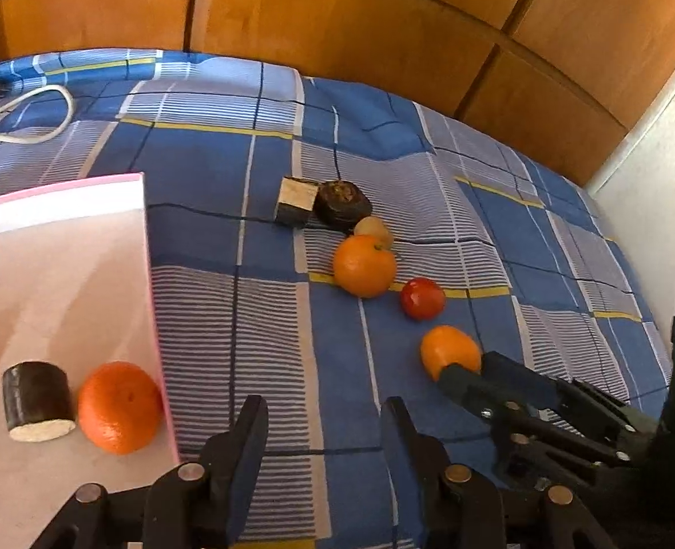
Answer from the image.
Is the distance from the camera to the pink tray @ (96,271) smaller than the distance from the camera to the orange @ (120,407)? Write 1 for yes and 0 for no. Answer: 0
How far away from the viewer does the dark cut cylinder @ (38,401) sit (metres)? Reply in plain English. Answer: The dark cut cylinder @ (38,401) is at a depth of 0.096m.
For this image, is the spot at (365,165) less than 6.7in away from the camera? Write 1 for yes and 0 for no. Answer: 0
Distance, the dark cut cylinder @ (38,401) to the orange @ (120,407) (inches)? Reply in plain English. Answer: Measured point to point, the dark cut cylinder @ (38,401) and the orange @ (120,407) are 1.5in apart.
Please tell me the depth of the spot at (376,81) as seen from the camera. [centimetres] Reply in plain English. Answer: Measured from the camera, the spot at (376,81) is 42.4cm away.
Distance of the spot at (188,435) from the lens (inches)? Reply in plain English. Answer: From the viewpoint of this photo, the spot at (188,435) is 5.6in away.
